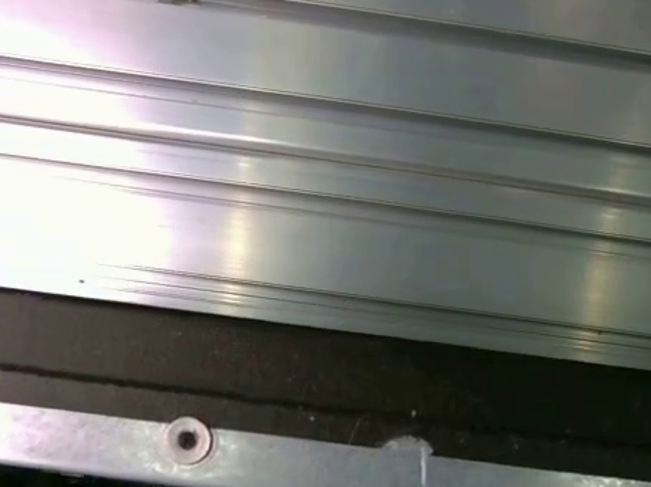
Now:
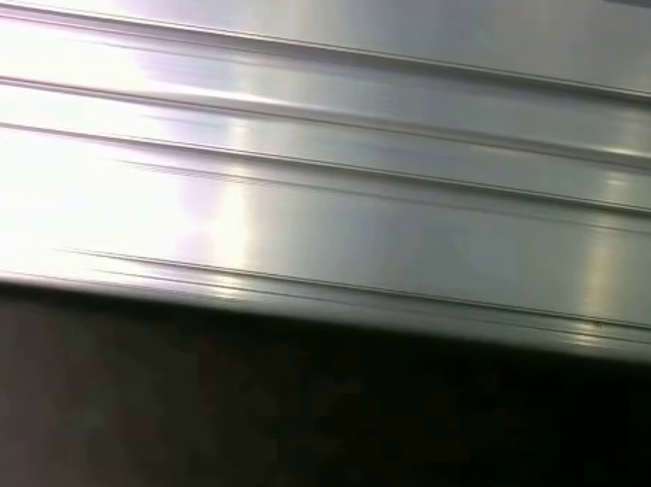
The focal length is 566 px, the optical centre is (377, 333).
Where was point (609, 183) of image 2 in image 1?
[609, 220]
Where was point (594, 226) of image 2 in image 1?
[597, 254]
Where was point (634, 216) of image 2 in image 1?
[629, 246]
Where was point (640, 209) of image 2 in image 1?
[634, 240]
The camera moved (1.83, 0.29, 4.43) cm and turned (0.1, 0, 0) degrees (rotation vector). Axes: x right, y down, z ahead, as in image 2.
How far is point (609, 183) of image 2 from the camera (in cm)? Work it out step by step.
Match in image 1: (609, 220)
Lens distortion: small
Corrected for the turn = (609, 220) rotated by (-0.1, 0, 0) degrees = (609, 221)
Disparity in y = 221 - 183 = 38 px
Pixels from centre = 221 - 333 = -112 px
Depth = (focal length × move down - pixels from centre × move ahead) / disparity = (566 × 0.29 - (-112) × 4.43) / 38 = (164.14 - (-496.16)) / 38 = 660.3 / 38 = 17.4 cm
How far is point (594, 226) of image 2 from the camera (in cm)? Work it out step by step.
Match in image 1: (597, 254)
Lens distortion: small
Corrected for the turn = (597, 254) rotated by (-0.1, 0, 0) degrees = (597, 255)
Disparity in y = 255 - 226 = 29 px
Pixels from centre = 255 - 333 = -78 px
Depth = (focal length × move down - pixels from centre × move ahead) / disparity = (566 × 0.29 - (-78) × 4.43) / 29 = (164.14 - (-345.54)) / 29 = 509.68 / 29 = 17.6 cm
